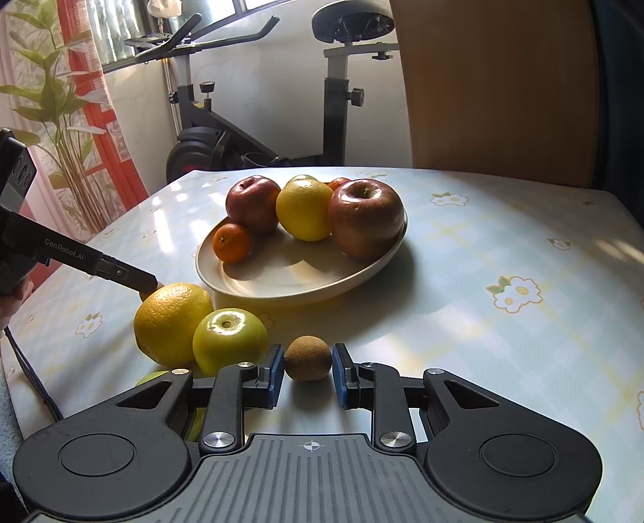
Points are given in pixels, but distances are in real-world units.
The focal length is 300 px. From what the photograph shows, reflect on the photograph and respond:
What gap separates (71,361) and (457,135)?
0.584 metres

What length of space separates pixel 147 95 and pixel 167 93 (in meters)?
0.122

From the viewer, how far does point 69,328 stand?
0.277 metres

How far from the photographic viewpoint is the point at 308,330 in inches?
8.27

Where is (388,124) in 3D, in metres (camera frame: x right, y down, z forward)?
(0.287, -0.568, 0.958)

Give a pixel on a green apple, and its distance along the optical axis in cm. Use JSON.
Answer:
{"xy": [229, 340], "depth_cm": 16.3}

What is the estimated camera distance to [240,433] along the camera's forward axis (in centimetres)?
6.2

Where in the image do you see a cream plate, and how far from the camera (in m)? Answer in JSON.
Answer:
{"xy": [290, 281], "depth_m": 0.250}

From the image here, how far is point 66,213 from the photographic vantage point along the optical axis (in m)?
0.663

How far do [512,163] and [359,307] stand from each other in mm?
372

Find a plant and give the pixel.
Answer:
(65, 120)

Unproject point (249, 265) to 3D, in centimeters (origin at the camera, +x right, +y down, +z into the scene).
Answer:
(-5.7, -1.5, 28.3)

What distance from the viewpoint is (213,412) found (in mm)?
69

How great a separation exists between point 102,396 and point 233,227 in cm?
19.6

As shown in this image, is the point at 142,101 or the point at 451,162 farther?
the point at 142,101

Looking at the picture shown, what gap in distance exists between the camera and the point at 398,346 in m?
0.183

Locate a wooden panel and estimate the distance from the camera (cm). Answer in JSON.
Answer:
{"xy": [495, 88], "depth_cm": 30.2}

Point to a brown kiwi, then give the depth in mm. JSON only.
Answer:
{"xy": [307, 357], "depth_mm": 139}

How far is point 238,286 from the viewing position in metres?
0.259

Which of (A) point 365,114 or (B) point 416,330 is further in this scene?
(A) point 365,114

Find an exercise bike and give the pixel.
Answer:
(250, 133)

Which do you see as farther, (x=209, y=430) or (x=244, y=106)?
(x=244, y=106)

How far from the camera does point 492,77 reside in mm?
293
